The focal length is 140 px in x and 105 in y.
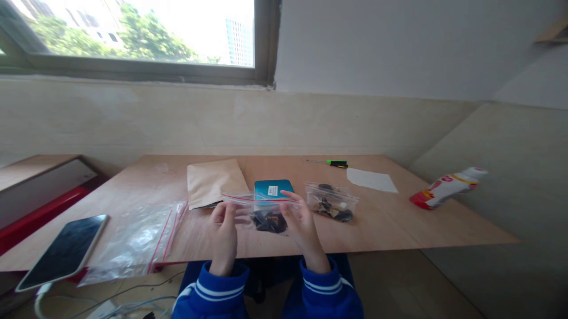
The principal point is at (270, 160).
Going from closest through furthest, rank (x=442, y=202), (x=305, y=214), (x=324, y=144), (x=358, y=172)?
1. (x=305, y=214)
2. (x=442, y=202)
3. (x=358, y=172)
4. (x=324, y=144)

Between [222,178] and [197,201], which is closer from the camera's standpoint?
[197,201]

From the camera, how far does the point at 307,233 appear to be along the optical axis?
0.235 metres

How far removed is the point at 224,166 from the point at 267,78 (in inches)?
17.29

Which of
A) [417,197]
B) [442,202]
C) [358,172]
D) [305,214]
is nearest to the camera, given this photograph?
[305,214]

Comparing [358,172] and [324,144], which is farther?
[324,144]

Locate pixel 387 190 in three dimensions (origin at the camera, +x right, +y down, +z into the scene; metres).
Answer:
(0.438, 0.150, 0.532)

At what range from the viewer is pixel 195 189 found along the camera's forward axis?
442 millimetres

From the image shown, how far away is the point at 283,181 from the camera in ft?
1.682

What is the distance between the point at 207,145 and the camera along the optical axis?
65.6cm

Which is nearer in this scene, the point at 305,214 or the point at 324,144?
the point at 305,214

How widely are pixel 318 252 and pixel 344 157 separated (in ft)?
2.013

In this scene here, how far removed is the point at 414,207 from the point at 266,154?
0.600 metres

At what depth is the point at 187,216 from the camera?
1.319ft

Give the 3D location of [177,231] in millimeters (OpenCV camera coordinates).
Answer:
(-232, 235, 353)

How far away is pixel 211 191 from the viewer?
1.442 ft

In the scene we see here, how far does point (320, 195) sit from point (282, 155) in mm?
341

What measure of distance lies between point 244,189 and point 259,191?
0.166 ft

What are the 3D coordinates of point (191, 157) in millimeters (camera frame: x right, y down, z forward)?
(-371, -17, 660)

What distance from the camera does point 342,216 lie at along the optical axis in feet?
1.309

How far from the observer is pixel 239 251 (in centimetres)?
32.6

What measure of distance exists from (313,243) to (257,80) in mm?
620

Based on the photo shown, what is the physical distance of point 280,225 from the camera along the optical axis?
0.876 ft
